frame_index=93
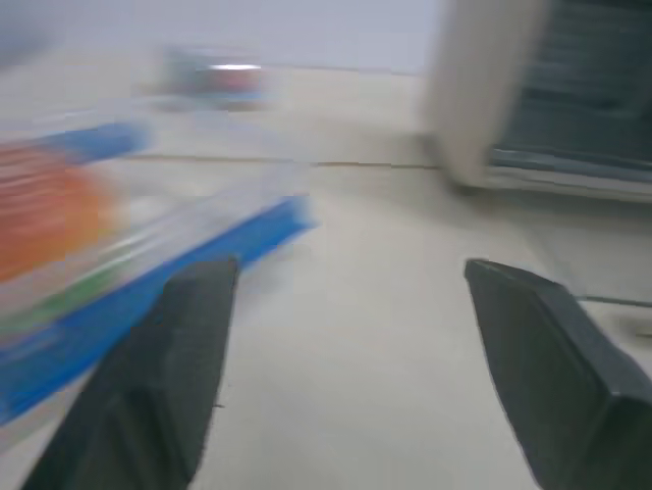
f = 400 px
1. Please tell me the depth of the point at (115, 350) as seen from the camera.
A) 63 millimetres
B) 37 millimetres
A)
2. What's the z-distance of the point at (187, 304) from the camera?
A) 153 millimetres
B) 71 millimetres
B)
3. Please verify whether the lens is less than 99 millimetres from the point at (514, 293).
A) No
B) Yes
B)
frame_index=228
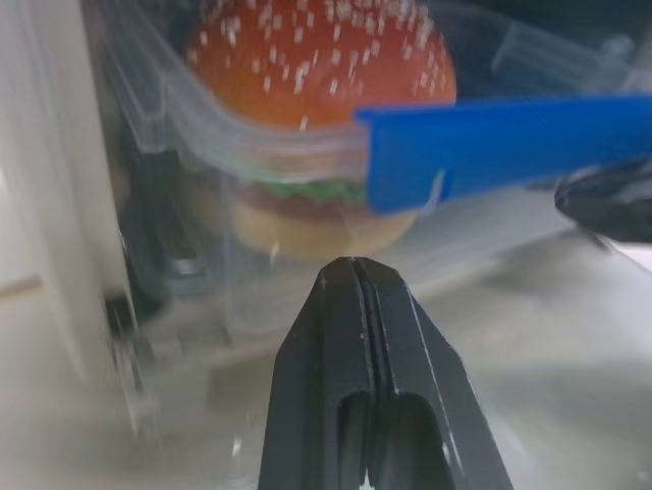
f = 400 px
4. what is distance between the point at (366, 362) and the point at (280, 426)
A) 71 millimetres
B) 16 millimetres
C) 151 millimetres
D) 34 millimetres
B)
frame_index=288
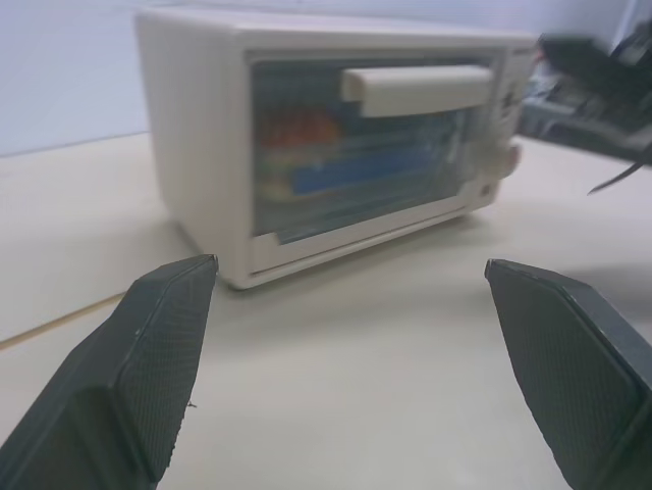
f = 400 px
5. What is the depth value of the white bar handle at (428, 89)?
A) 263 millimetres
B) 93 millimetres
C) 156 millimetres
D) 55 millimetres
A)
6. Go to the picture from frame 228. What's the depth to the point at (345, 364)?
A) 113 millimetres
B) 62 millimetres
B)
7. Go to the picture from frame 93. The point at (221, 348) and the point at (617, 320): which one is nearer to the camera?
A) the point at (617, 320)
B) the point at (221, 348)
B)
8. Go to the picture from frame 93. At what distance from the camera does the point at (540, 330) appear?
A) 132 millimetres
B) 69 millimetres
B)
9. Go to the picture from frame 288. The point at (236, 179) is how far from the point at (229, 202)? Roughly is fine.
15 millimetres
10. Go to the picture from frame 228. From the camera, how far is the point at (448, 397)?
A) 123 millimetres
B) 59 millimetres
B)
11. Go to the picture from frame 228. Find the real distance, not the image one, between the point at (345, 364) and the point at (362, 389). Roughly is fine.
5 millimetres
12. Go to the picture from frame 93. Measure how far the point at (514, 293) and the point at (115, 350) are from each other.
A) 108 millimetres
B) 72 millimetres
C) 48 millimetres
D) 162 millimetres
B)
